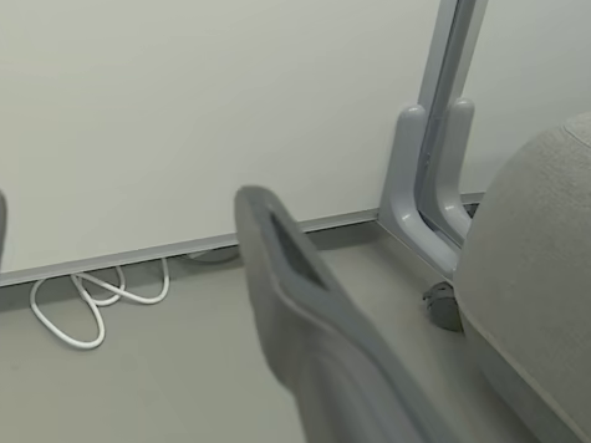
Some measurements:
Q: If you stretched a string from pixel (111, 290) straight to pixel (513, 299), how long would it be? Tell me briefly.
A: Going straight from pixel (111, 290) to pixel (513, 299) covers 48.8 cm.
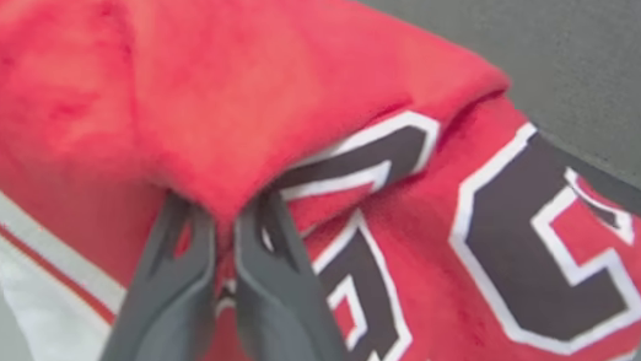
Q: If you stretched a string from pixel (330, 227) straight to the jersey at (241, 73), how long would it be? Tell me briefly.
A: Going straight from pixel (330, 227) to the jersey at (241, 73) covers 3.1 cm.
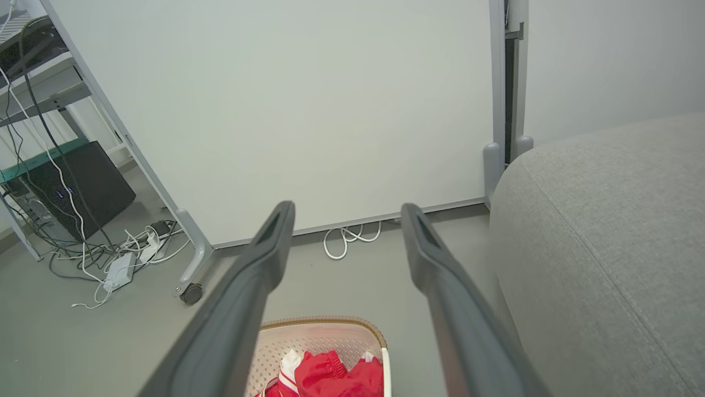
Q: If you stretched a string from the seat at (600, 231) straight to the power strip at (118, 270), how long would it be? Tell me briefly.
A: Going straight from the seat at (600, 231) to the power strip at (118, 270) covers 148.0 cm.
